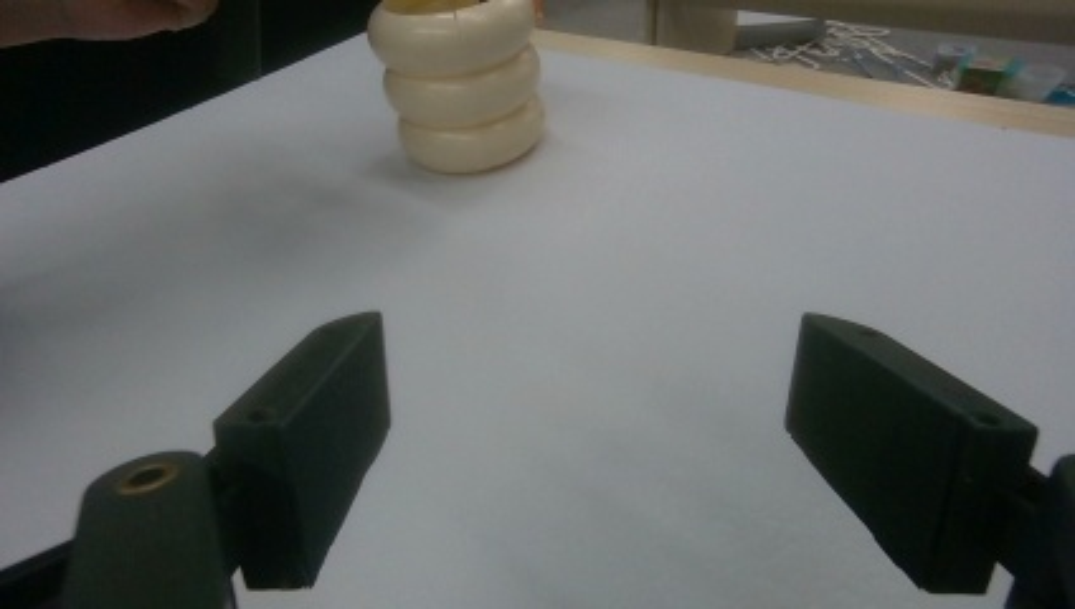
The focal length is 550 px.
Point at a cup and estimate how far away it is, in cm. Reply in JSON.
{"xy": [460, 87], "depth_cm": 32.7}
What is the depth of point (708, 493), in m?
0.196
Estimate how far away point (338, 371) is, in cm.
7.8
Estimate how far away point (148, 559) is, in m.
0.048
